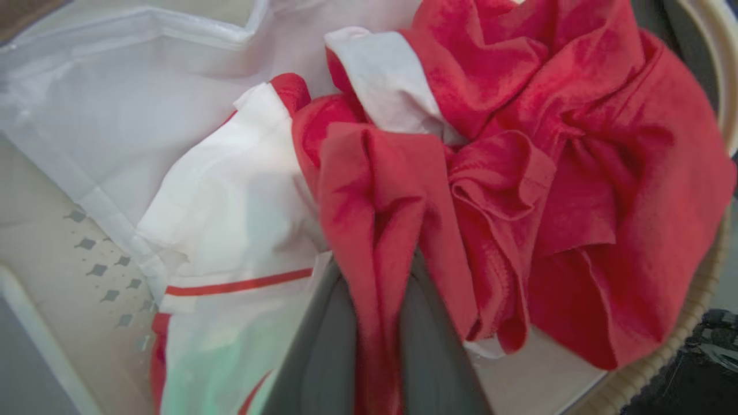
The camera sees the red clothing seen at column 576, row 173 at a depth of 13.2 cm.
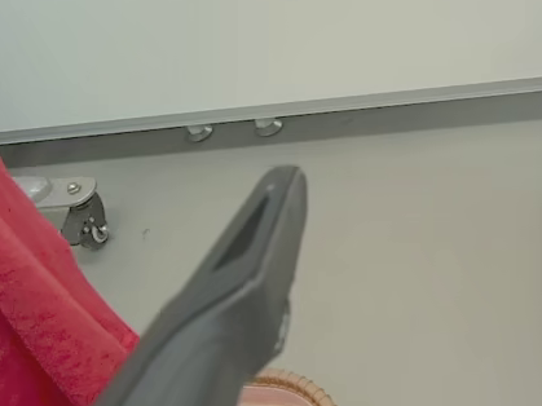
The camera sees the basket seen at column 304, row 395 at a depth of 43.4 cm.
